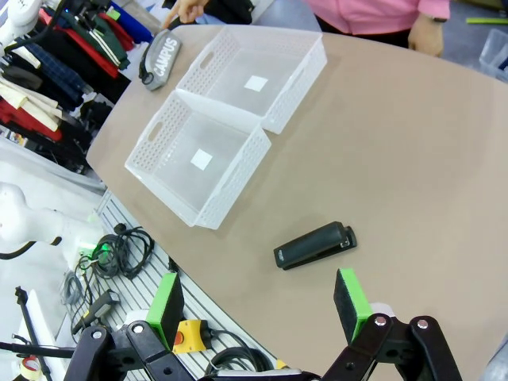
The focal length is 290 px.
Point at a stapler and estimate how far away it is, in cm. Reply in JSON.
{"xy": [315, 245], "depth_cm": 38.4}
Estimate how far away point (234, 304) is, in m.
0.464
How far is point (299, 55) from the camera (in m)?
0.565
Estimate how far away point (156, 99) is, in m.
0.792
